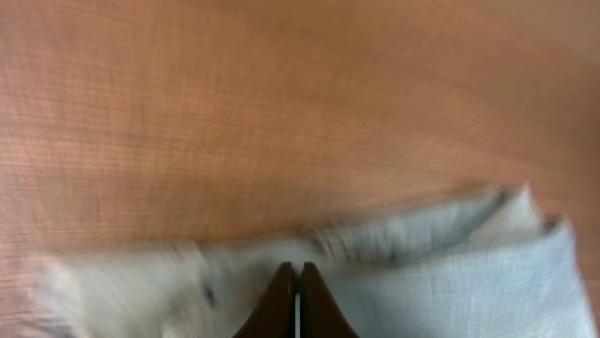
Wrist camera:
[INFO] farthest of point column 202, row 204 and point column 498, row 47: Point column 498, row 47
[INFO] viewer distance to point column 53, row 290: 9.8 centimetres
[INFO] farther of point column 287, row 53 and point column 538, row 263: Point column 538, row 263
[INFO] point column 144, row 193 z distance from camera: 11.6 centimetres
